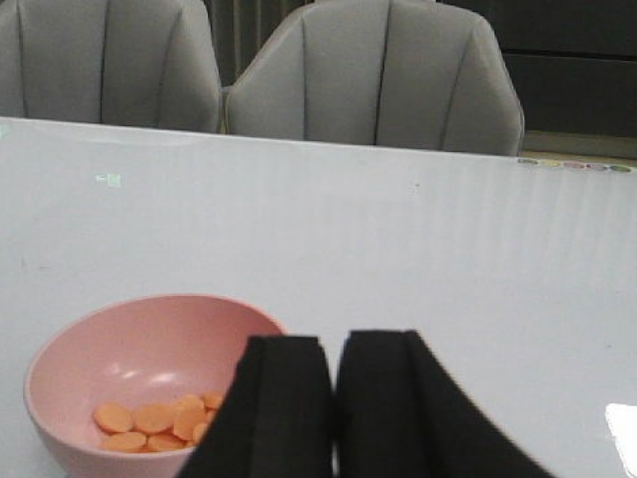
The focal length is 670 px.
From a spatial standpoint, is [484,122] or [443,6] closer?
[484,122]

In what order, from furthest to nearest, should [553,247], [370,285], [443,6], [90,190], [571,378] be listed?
[443,6] → [90,190] → [553,247] → [370,285] → [571,378]

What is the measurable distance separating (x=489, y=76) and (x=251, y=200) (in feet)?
1.66

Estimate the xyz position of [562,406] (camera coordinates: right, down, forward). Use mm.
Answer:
(150, 102, 419)

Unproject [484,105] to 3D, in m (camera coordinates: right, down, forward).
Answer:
(0.254, -0.205, 1.015)

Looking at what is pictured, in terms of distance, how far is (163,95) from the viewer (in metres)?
1.13

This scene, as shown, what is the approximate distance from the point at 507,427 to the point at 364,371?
12.82 inches

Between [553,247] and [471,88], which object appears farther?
[471,88]

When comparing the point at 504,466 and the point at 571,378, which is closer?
the point at 504,466

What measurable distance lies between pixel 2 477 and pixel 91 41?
0.98m

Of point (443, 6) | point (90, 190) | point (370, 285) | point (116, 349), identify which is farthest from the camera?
point (443, 6)

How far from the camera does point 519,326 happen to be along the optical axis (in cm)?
49.7

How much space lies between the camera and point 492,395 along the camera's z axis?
0.42 m

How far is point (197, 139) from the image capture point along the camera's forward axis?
87.6 centimetres

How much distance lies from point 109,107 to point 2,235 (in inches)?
25.38

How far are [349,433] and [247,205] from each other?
1.962 feet

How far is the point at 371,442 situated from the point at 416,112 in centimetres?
105.2

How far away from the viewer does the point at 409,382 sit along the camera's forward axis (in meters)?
0.10

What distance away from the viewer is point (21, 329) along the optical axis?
0.47 metres

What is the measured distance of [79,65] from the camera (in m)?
1.17

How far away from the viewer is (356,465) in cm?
8.5

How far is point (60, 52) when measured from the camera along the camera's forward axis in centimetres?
116.2

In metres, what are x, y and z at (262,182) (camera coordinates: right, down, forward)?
(-0.062, -0.063, 0.741)
